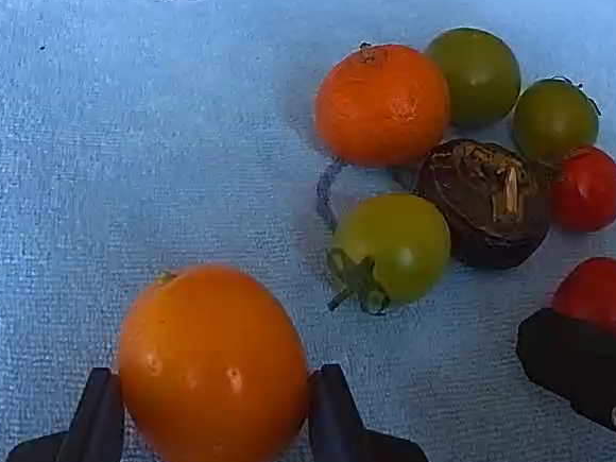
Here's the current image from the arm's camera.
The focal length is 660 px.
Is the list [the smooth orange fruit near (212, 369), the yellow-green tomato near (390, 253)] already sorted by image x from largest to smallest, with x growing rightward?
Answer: no
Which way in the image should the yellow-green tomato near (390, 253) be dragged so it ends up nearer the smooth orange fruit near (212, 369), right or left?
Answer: left
